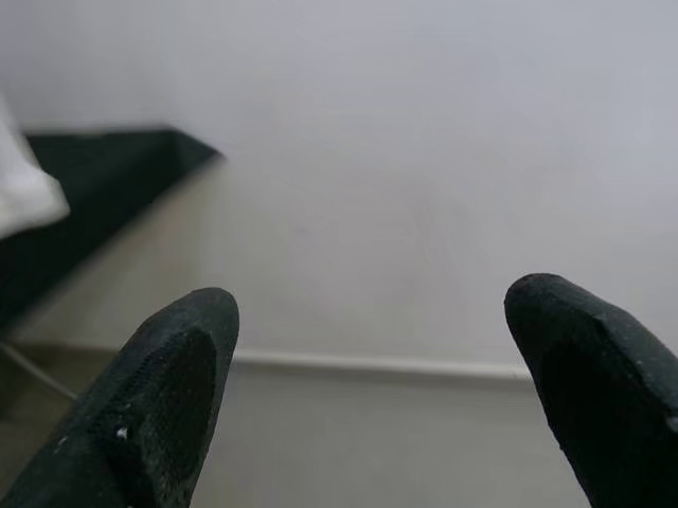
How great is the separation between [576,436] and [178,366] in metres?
0.07

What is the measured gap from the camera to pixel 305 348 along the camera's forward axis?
0.89m

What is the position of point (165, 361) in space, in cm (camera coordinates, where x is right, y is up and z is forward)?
(-2.7, -1.7, 6.7)

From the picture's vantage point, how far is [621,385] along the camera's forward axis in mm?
64

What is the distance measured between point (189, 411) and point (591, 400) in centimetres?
6.7

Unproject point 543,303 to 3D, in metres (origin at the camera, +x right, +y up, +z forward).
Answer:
(0.041, -0.011, 0.086)

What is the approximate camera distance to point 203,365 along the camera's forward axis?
78 mm

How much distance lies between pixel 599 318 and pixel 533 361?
0.03 meters

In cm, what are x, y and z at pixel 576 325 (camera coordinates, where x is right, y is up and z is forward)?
(4.2, -1.3, 7.6)

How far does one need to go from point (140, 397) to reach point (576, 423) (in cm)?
7.3

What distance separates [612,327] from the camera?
6.9cm

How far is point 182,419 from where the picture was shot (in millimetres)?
70

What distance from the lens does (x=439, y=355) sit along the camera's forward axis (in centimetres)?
85.7

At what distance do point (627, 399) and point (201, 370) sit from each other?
69 mm

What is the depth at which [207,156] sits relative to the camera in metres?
0.65

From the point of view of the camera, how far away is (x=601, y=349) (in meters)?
0.07

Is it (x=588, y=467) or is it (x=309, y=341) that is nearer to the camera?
(x=588, y=467)

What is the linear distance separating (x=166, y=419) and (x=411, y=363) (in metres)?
0.85

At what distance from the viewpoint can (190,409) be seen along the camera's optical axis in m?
0.07
